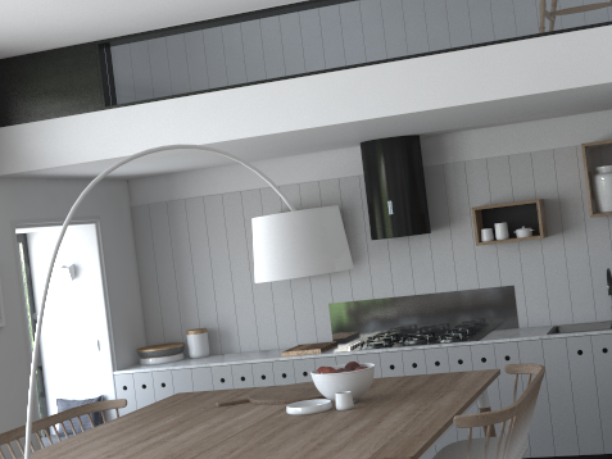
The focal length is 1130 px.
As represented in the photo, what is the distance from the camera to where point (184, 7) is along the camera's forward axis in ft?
19.7

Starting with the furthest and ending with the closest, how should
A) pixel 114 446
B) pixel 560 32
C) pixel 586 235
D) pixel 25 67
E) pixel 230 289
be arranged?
pixel 230 289
pixel 586 235
pixel 25 67
pixel 560 32
pixel 114 446

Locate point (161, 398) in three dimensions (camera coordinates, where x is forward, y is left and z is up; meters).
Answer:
(8.05, 1.03, -1.20)

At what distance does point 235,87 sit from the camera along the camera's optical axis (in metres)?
6.37

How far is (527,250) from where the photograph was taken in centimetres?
777

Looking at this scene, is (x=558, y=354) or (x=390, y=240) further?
(x=390, y=240)

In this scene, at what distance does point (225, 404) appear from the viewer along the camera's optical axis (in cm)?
580

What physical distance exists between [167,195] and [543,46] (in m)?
3.66

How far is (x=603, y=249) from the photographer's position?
7.61 metres

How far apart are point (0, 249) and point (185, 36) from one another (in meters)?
1.78

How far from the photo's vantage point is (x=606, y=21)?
5.80 meters

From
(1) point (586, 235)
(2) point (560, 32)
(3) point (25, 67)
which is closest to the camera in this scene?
(2) point (560, 32)

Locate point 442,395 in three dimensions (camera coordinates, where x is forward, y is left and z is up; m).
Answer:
(5.30, -0.64, -0.78)

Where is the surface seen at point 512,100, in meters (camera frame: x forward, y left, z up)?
(6.07, -1.10, 0.69)

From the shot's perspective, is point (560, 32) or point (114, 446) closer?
point (114, 446)

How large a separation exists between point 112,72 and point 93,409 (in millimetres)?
1993

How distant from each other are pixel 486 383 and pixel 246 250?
3.23 metres

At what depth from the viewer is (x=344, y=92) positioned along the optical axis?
617 cm

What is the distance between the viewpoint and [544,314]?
305 inches

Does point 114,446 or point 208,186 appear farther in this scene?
point 208,186

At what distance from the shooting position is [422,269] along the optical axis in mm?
8008

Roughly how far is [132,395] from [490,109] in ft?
11.1

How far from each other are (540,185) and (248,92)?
7.92 feet
